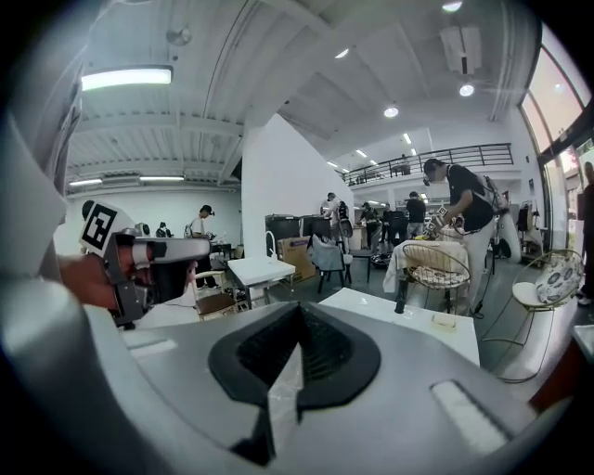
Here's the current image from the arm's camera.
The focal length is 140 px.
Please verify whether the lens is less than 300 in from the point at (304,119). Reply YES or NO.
YES
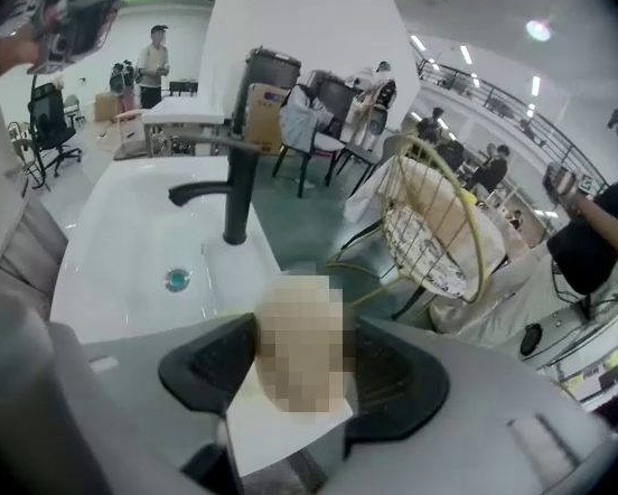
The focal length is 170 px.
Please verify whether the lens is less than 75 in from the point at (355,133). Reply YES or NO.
NO
